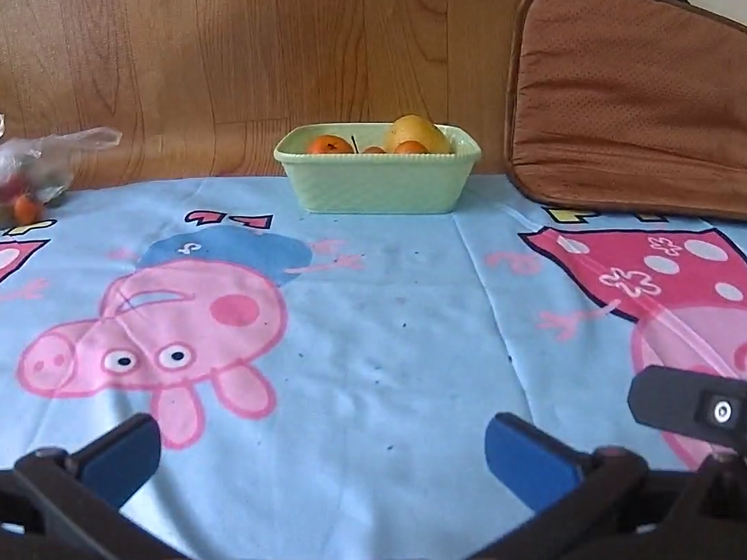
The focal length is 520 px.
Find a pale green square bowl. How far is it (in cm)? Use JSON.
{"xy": [330, 182], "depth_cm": 41.0}
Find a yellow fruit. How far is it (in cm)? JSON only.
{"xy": [419, 129], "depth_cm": 47.7}
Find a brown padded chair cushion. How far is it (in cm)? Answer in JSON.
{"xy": [635, 107], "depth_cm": 49.5}
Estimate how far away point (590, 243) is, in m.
0.358
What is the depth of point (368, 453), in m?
0.207
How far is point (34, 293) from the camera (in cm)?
33.3
